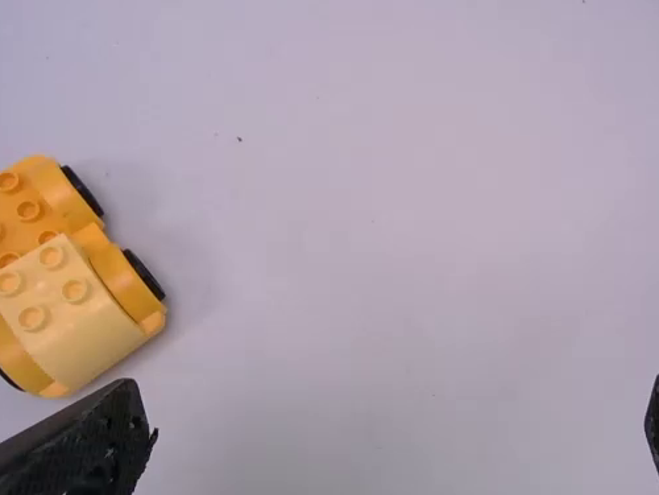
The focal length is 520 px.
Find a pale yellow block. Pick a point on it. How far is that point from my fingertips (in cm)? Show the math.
Where the fingertips would meet: pixel (398, 405), depth ≈ 9.5 cm
Pale yellow block: pixel (54, 302), depth ≈ 18.7 cm
Ahead = object depth - fingertip depth = 18.7 - 9.5 = 9.2 cm
Right of the fingertips ≈ -12.5 cm
Down from the fingertips ≈ -0.3 cm
Straight-line distance = sqrt(ahead^2 + right^2 + down^2) = sqrt(9.2^2 + (-12.5)^2 + (-0.3)^2) = 15.5 cm
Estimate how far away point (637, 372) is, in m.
0.265
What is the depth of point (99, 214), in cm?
22.7
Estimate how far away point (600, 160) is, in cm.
30.7
